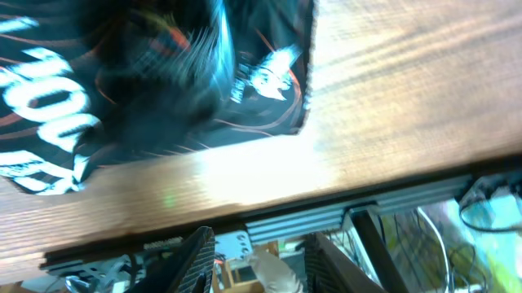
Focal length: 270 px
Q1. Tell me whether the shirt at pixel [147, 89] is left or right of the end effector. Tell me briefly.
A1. Left!

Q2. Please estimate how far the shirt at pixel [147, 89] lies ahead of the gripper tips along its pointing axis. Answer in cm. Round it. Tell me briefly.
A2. The shirt at pixel [147, 89]: 10 centimetres.

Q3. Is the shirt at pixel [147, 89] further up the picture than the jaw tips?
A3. Yes.

